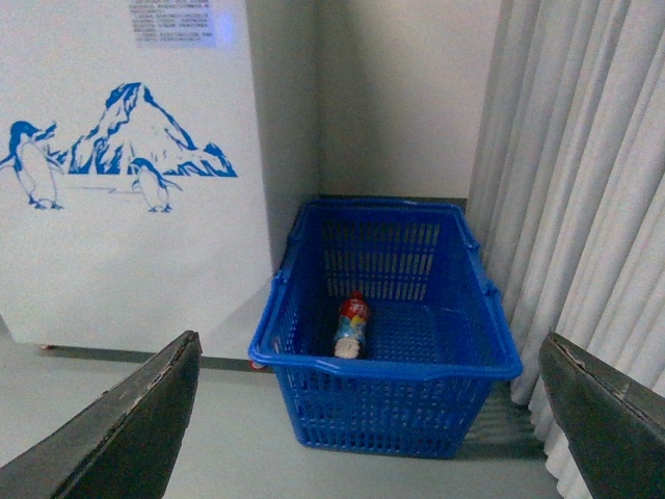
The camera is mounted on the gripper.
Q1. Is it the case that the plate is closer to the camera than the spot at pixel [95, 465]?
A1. no plate visible

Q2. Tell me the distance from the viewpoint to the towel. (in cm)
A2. no towel in this image

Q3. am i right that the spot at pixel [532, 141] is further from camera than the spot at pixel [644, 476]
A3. yes

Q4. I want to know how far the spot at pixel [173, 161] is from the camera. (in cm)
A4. 56.5

